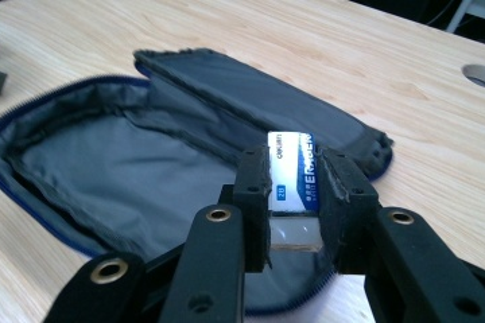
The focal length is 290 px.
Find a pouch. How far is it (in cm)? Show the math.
Location: (111, 156)
Opposite edges: (16, 202), (308, 95)
Size in the image = √((308 - 16)² + (202 - 95)²) = 311 px
Real size ≈ 21.8 cm
Depth = focal length × real size / size in the image = 290 × 21.8 / 311 = 20.3 cm
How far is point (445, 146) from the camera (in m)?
0.257
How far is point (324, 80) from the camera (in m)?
0.308
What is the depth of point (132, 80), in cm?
23.2
